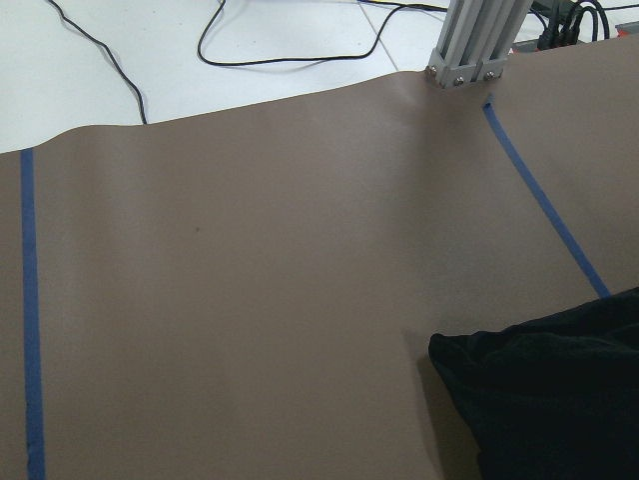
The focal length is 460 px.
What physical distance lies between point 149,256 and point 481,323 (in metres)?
0.245

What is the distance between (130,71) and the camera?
0.583m

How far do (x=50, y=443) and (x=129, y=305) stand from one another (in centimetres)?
9.4

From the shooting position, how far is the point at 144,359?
30.5 cm

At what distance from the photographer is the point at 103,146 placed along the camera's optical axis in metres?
0.386

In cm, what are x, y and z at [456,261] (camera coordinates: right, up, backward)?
(10.4, -1.4, -35.2)

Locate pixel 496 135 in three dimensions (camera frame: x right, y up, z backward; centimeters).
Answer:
(15.9, 9.6, -41.7)

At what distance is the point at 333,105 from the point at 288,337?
8.72 inches

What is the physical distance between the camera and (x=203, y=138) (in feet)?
1.309

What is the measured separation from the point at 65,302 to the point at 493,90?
0.408 metres

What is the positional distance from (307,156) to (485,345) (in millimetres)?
205

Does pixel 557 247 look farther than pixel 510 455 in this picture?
Yes

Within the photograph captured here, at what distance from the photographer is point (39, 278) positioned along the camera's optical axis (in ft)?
1.081

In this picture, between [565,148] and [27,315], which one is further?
[565,148]

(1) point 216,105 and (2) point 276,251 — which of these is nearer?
(2) point 276,251

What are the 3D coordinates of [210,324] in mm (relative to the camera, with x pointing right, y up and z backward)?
(-75, -56, -319)

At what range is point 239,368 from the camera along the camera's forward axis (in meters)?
0.305

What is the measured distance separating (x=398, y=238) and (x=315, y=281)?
75 millimetres

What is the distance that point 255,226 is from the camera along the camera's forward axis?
0.359 m

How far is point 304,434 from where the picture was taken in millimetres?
287

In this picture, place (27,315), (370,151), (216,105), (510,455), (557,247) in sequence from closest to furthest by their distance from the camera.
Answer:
(510,455) → (27,315) → (557,247) → (370,151) → (216,105)

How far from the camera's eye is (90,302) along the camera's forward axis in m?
0.323

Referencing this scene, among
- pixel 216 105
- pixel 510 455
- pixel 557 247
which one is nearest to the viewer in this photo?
pixel 510 455
